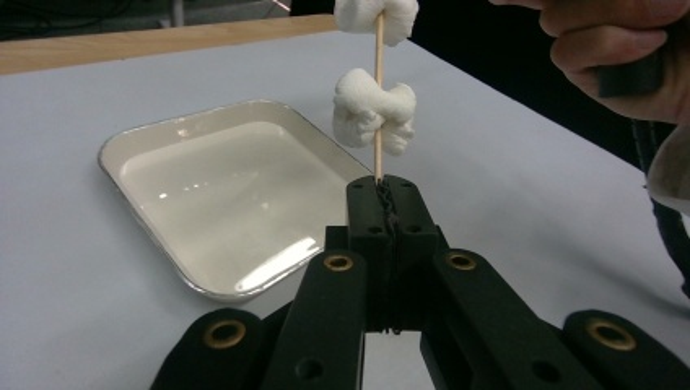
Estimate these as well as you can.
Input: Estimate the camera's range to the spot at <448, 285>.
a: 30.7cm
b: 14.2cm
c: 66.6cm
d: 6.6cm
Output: d
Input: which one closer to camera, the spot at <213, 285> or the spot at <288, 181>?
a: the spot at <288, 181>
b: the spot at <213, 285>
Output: b
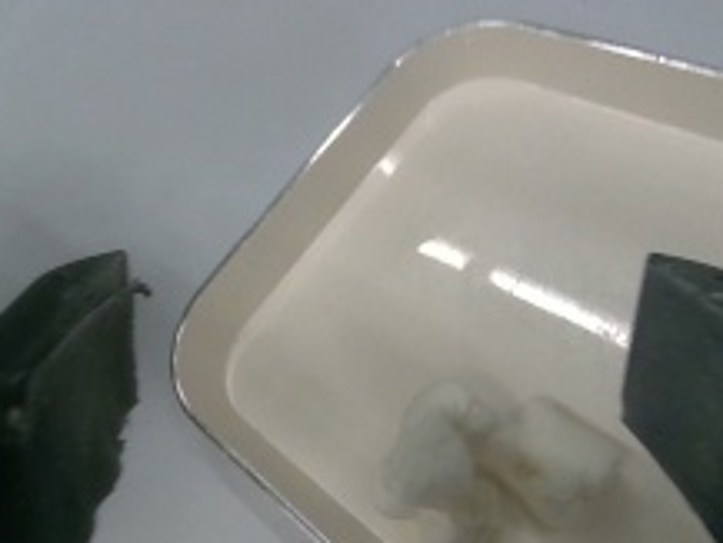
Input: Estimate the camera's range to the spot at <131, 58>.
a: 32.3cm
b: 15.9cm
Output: a
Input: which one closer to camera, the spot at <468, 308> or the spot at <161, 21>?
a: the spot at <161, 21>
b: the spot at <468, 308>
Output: b
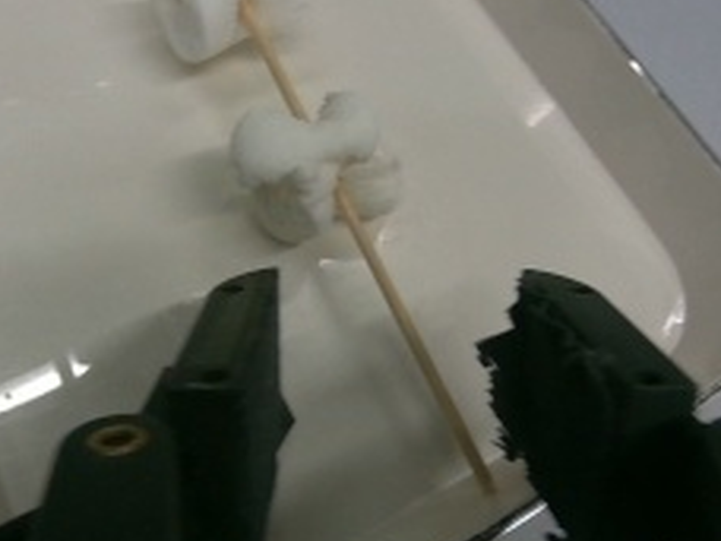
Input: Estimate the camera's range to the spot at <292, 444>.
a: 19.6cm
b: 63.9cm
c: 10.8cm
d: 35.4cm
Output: c
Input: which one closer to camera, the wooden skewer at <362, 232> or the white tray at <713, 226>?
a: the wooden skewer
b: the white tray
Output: a
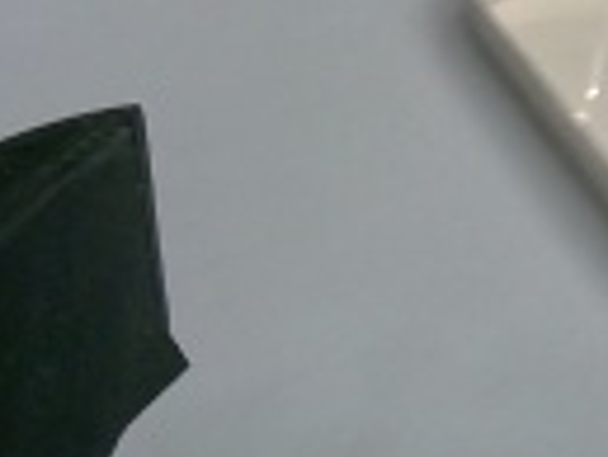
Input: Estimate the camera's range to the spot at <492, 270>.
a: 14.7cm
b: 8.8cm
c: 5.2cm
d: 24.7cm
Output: d
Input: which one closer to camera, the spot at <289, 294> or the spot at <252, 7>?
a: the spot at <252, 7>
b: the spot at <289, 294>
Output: b
